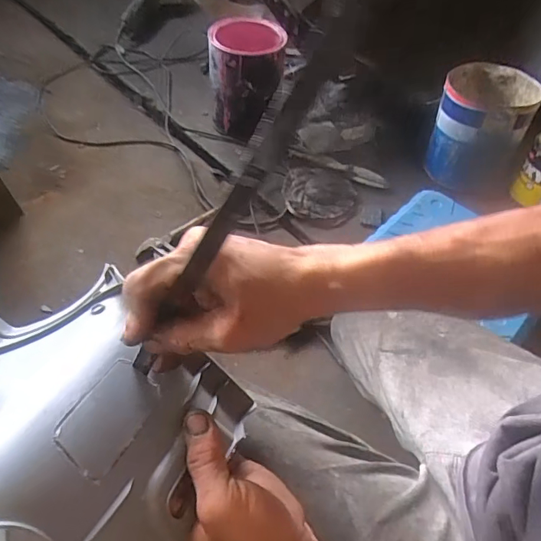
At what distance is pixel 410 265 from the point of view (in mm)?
302

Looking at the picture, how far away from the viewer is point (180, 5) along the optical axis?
1.487 meters

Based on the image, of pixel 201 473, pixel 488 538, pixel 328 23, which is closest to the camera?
pixel 201 473

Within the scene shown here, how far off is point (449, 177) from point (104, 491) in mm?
897

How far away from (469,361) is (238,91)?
2.318ft

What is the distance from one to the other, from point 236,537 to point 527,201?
0.866 meters

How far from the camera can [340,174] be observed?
3.094 ft

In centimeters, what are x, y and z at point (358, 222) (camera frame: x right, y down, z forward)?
(16.8, -9.2, 90.0)

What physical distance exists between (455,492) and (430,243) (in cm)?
20.9

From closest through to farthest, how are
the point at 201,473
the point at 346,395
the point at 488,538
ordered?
1. the point at 201,473
2. the point at 488,538
3. the point at 346,395

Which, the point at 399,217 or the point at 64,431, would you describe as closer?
the point at 64,431

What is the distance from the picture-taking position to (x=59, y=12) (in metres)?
1.373

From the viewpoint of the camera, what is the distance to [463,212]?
0.827m

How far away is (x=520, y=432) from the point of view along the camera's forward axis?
0.402 m

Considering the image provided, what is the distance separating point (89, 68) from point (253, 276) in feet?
4.051

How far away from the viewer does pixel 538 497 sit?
13.62 inches

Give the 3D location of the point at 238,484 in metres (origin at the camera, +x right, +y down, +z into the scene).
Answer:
(-0.019, 0.127, 0.283)

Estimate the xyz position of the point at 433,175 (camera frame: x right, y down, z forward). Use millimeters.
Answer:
(334, -195, 976)

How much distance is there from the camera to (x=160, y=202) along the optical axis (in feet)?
3.049

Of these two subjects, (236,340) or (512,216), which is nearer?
(236,340)

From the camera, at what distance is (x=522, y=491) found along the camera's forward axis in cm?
35.2

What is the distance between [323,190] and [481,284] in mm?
616

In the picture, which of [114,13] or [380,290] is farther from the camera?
[114,13]
